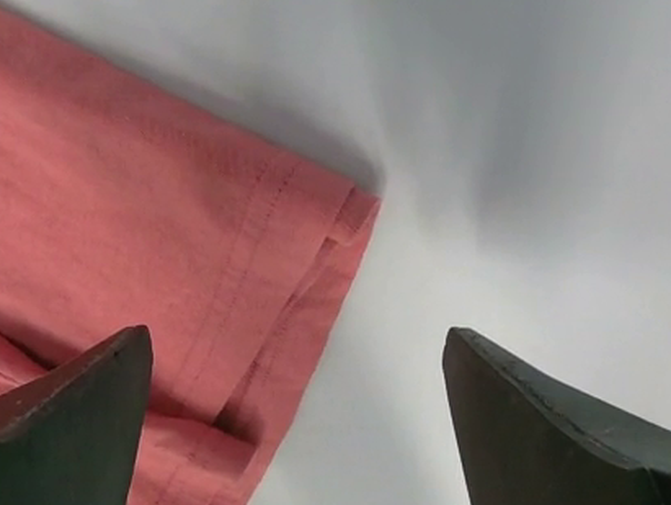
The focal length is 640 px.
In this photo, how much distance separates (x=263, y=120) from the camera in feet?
0.600

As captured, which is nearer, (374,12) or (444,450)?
(374,12)

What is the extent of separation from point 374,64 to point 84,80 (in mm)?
86

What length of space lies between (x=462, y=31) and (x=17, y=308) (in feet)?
0.640

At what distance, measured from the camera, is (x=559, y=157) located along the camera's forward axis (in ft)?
0.569

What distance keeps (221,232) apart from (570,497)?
142 millimetres

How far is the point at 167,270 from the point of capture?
0.219 m

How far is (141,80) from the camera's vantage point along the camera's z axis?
0.183 m

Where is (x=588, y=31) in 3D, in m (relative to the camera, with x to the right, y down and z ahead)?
(0.059, -0.052, 0.155)

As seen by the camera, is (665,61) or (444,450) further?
(444,450)

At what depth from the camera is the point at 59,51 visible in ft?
0.597

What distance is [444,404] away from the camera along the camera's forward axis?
23.1 cm

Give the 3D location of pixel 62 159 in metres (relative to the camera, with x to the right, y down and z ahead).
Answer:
(-0.088, -0.030, 0.201)

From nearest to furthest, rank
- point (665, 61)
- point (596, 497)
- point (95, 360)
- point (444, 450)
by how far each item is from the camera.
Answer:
point (596, 497) < point (95, 360) < point (665, 61) < point (444, 450)

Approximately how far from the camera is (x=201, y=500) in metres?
0.289

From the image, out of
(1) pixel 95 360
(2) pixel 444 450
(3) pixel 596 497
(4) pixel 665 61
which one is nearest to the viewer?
(3) pixel 596 497

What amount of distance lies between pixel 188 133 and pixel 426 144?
0.227ft

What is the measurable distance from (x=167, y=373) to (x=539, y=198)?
15.3 centimetres

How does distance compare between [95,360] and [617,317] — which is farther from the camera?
[617,317]

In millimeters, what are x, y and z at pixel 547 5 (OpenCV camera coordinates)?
(49, -57, 153)

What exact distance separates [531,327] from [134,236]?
13.3 cm

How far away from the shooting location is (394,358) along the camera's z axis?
8.82 inches

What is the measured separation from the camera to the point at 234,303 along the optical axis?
22.0 centimetres
